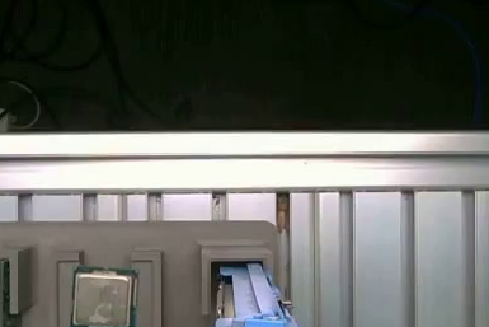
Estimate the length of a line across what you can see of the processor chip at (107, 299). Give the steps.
Real size ≈ 3.4 cm
Edge pixels: (74, 298), (132, 301)
Apparent size = √((132 − 74)² + (301 − 298)²) = 58 px
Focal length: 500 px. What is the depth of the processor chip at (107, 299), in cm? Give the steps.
Depth = focal length × real size / apparent size = 500 × 3.4 / 58 = 29.3 cm
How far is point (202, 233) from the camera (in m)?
0.307
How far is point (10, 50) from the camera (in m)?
1.122
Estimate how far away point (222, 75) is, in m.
1.135
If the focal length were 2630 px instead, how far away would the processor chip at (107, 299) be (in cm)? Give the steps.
Depth = focal length × real size / apparent size = 2630 × 3.4 / 58 = 154.2 cm
